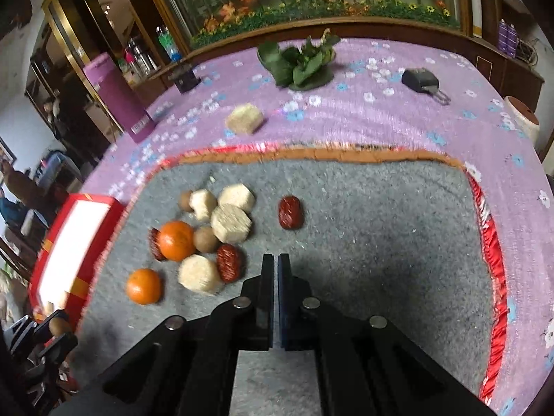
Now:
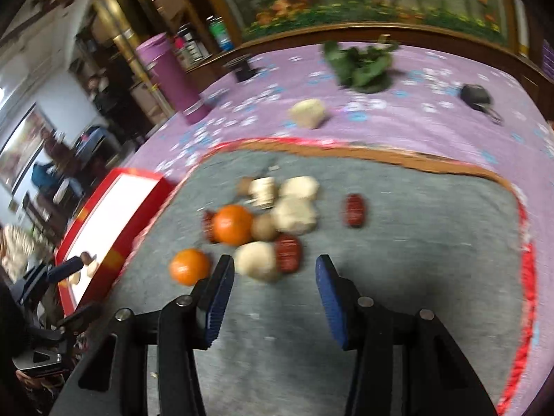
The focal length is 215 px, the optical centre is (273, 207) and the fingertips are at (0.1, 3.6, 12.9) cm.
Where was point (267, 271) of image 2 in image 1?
[209, 283]
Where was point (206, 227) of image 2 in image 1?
[154, 245]
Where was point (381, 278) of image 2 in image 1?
[325, 277]
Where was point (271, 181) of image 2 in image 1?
[207, 193]
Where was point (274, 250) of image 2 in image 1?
[214, 261]
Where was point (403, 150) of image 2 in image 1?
[340, 144]
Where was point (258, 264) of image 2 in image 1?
[201, 277]
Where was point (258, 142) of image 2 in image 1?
[197, 155]
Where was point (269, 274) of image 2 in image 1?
[212, 285]
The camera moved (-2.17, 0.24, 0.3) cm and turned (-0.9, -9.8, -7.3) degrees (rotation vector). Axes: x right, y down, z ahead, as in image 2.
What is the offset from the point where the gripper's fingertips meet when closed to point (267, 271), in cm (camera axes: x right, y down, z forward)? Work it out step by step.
In image 1: (209, 283)
Lens distortion: too large to triangulate
Depth by eye ~ 13.6 cm
Right of the camera ~ -0.4 cm
Down from the camera ~ 4.2 cm
From the fingertips = (right, down, depth) - fingertips = (-0.4, 4.2, 13.6) - (0.1, 3.6, 12.9) = (-0.5, 0.6, 0.7) cm
If I closed now, would that point be between the fingertips? maybe
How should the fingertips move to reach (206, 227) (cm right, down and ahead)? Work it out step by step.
In image 1: (154, 245)
Lens distortion: too large to triangulate
Depth by eye ~ 18.6 cm
Right of the camera ~ -6.0 cm
Down from the camera ~ 1.8 cm
From the fingertips = (right, down, depth) - fingertips = (-6.0, 1.8, 18.6) - (0.1, 3.6, 12.9) = (-6.1, -1.8, 5.7) cm
If I closed now, would that point be between the fingertips? no
